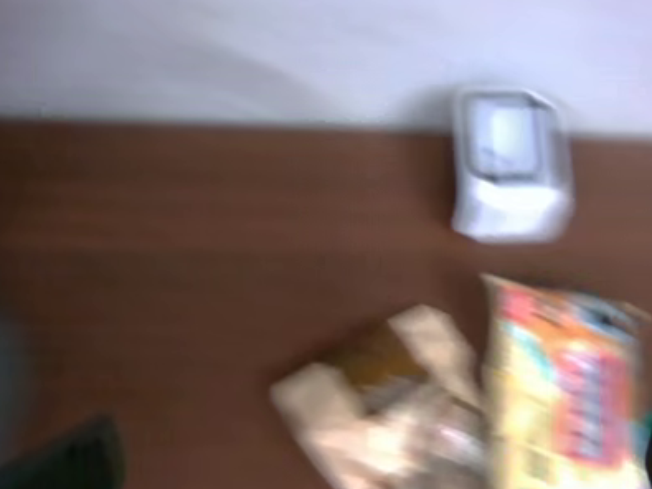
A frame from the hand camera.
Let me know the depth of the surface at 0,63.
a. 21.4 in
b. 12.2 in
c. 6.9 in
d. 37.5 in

a

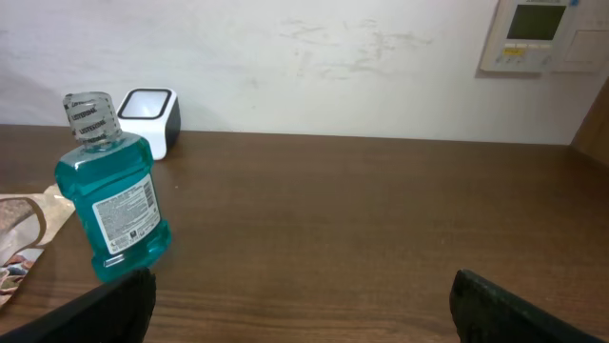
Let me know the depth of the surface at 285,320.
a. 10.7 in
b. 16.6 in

a

